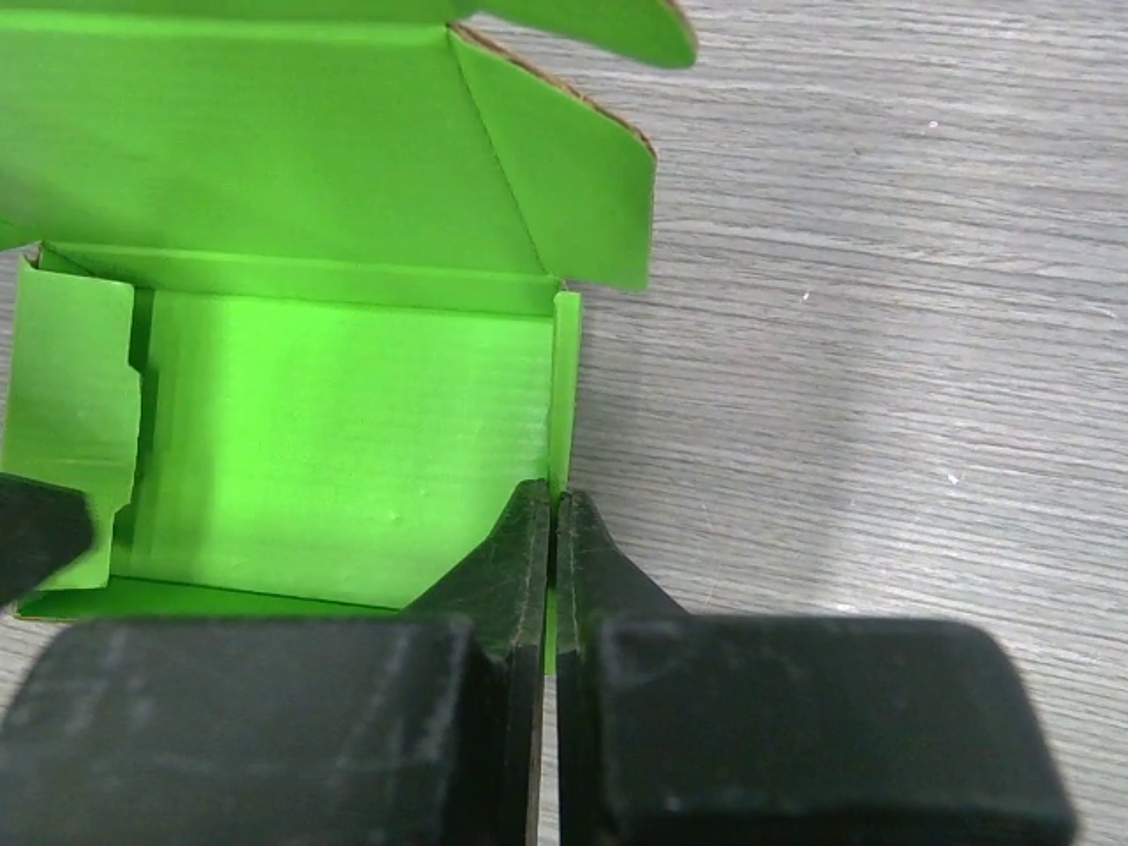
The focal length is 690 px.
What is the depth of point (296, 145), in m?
0.11
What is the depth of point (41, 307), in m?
0.15
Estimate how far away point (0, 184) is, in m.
0.13
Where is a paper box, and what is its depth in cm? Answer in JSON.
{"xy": [314, 219], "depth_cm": 13.4}
